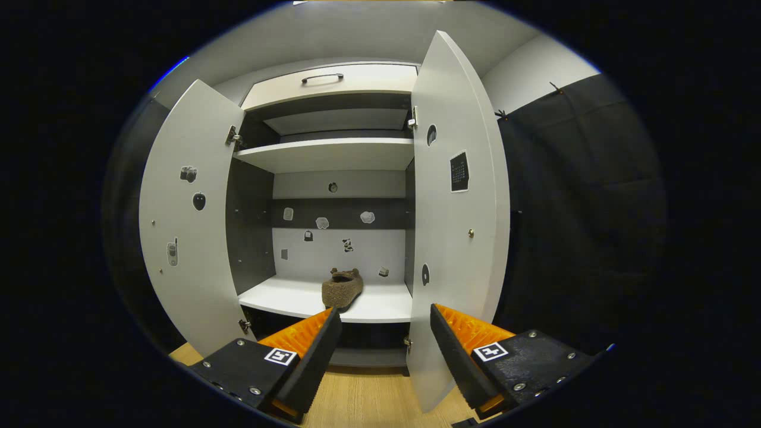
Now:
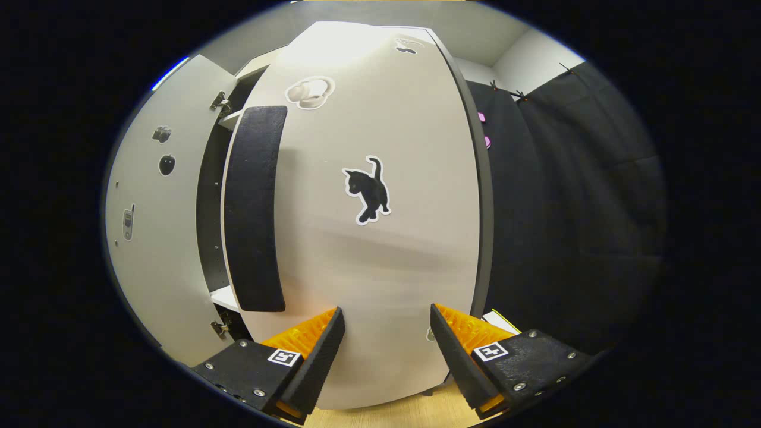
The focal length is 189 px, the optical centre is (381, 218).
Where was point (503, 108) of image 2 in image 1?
hidden
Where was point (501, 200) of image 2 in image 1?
hidden
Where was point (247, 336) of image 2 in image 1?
[268, 331]
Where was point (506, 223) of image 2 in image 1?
hidden
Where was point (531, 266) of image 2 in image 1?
hidden
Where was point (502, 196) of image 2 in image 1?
hidden
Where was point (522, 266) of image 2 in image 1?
hidden
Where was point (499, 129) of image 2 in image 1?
hidden
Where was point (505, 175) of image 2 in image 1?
hidden
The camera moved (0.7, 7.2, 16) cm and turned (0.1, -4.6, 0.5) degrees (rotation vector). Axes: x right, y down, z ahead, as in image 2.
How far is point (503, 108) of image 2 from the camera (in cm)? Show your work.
In image 1: hidden, so can't triangulate
Depth by eye ≈ 68.4 cm
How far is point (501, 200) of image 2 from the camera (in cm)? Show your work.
In image 1: hidden, so can't triangulate
Depth by eye ≈ 63.3 cm
